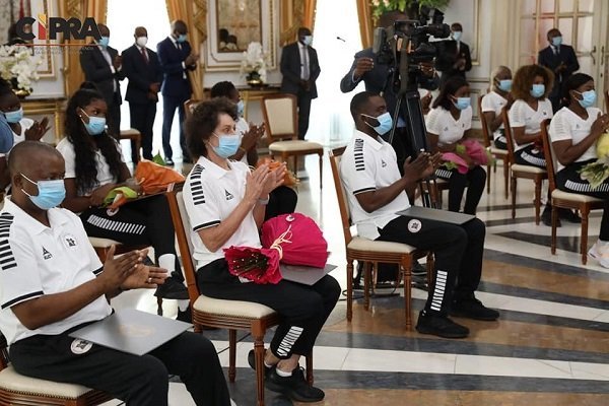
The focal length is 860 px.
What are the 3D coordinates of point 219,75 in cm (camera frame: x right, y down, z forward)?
(-116, -174, 1172)

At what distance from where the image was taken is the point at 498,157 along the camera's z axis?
8180 millimetres

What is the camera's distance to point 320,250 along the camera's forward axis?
3.68 m

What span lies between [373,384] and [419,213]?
44.7 inches

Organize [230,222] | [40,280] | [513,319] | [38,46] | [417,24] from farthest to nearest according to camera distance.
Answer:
[38,46] > [417,24] > [513,319] > [230,222] > [40,280]

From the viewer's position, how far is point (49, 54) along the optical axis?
982cm

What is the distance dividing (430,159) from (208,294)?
1576mm

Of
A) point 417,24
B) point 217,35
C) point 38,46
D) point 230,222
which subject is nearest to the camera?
point 230,222

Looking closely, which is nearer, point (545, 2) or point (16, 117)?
point (16, 117)

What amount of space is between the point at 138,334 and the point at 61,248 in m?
0.38

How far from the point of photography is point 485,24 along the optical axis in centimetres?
1258

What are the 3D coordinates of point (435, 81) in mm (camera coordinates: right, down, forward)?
(960, -886, 6262)

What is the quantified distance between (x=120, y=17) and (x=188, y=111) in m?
3.79

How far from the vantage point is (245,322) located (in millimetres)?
3543

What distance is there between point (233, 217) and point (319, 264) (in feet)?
1.40

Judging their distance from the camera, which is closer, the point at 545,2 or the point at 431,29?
the point at 431,29

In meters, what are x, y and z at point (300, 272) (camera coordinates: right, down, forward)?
(-0.02, 0.30, 3.66)

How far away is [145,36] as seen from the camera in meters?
10.0

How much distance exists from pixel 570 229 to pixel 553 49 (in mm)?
5081

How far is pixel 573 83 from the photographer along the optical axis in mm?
6105

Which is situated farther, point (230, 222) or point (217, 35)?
point (217, 35)

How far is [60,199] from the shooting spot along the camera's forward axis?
2871 mm

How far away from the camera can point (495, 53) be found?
12.4 m
